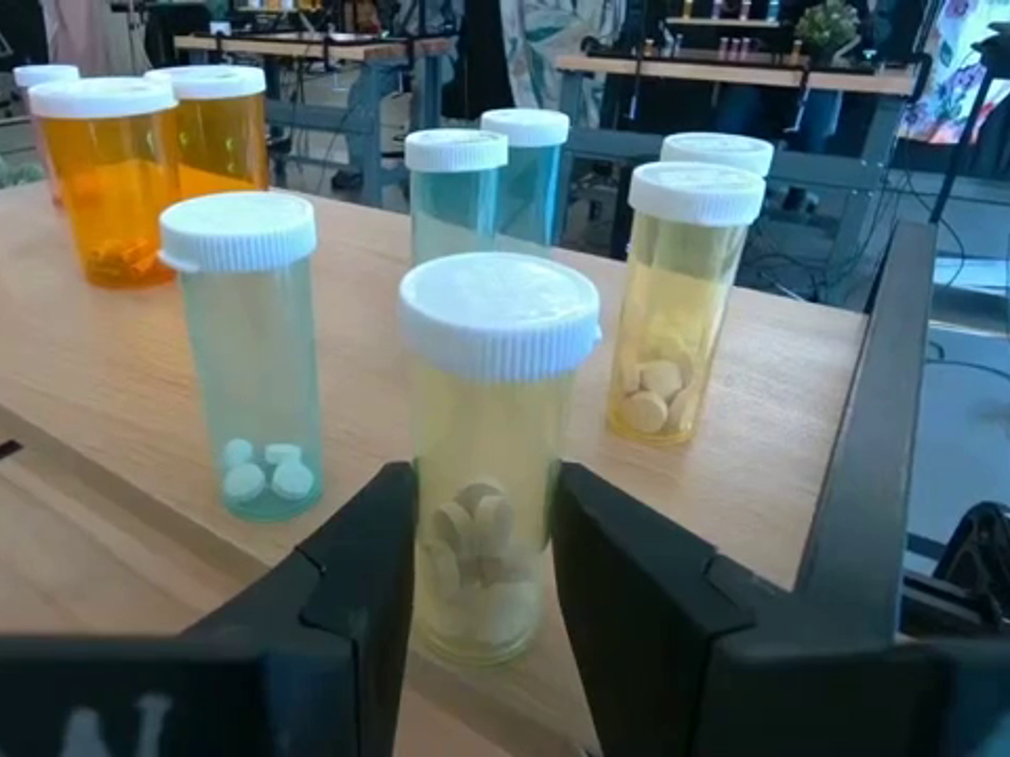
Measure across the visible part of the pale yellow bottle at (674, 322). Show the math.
Real span ~ 6.5 cm
Edges: (655, 440), (701, 164)
Span in pixels = sqrt((701 - 655)**2 + (440 - 164)**2) = 280 px
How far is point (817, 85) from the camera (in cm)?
272.4
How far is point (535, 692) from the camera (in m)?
0.114
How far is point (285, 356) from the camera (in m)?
0.127
